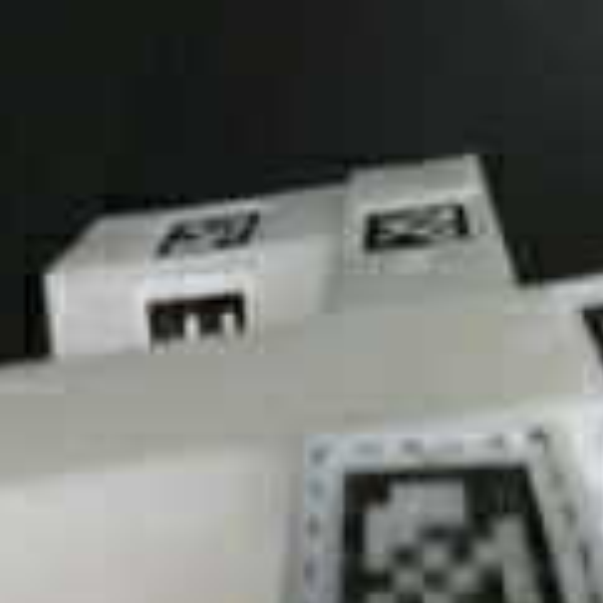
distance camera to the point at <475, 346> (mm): 98
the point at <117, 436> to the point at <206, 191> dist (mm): 98
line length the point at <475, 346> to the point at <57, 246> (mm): 127
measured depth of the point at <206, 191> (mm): 190
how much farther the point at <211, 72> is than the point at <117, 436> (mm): 91
